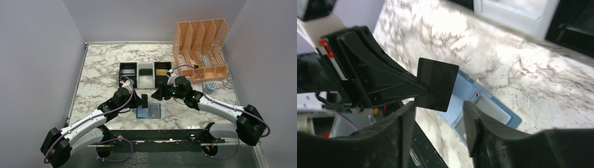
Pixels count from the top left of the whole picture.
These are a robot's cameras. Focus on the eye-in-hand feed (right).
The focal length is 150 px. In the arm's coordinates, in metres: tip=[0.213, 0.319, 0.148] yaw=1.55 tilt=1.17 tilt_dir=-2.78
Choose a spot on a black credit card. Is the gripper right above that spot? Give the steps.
Black credit card: pixel (437, 84)
Spot straight below the gripper: (493, 104)
Gap right in the image ≈ -0.045 m
Gap up in the image ≈ 0.029 m
Image right, in the arm's axes = (cos(yaw), sin(yaw)) = (cos(1.55), sin(1.55)) = (0.021, 1.000)
Image up, in the arm's axes = (-sin(yaw), cos(yaw)) = (-1.000, 0.021)
Move = gap right × image right + gap up × image up = -0.045 × (0.021, 1.000) + 0.029 × (-1.000, 0.021) = (-0.030, -0.044) m
New position = tip + move = (0.213, 0.319) + (-0.030, -0.044) = (0.183, 0.275) m
Length of the move = √((-0.030)² + (-0.044)²) = 0.053 m
Lined up (within 0.02 m)? 0.053 ≥ 0.02, so no
